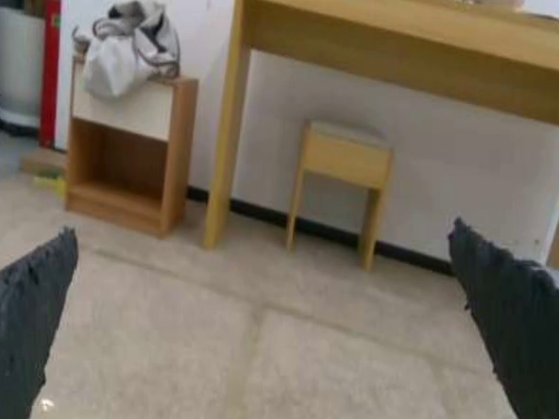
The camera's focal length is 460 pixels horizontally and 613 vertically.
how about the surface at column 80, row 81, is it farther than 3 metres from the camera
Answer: Nope.
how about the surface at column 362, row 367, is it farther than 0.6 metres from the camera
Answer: Yep.
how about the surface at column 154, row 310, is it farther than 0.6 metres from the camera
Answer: Yep.
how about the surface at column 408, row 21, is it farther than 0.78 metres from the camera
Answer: Yep.
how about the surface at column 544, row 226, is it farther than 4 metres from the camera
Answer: Nope.
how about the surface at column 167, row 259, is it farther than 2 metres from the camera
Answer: Nope.
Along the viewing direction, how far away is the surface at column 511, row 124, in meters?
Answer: 2.05 metres.
